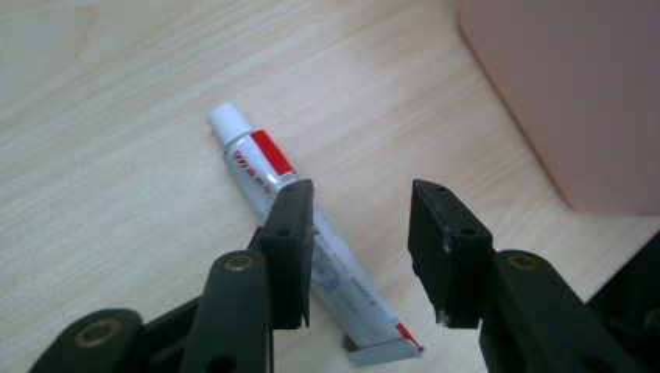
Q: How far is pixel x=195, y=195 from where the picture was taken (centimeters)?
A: Approximately 14.8 centimeters.
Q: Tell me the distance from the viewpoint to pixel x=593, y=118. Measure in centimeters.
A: The camera is 14.9 centimeters from pixel x=593, y=118.
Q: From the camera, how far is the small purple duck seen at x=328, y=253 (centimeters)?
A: There isn't a small purple duck in this view.
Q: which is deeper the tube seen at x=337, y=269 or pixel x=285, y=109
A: pixel x=285, y=109
